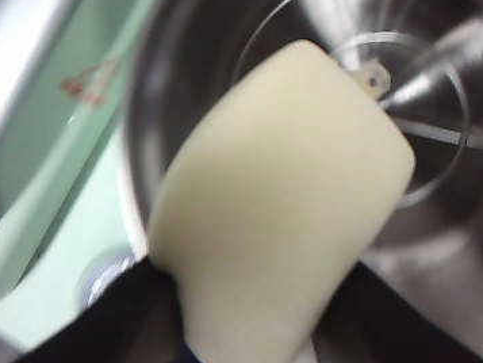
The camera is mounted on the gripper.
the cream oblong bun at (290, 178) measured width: 3 centimetres.
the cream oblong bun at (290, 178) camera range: 10 centimetres.
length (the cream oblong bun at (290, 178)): 5 centimetres.
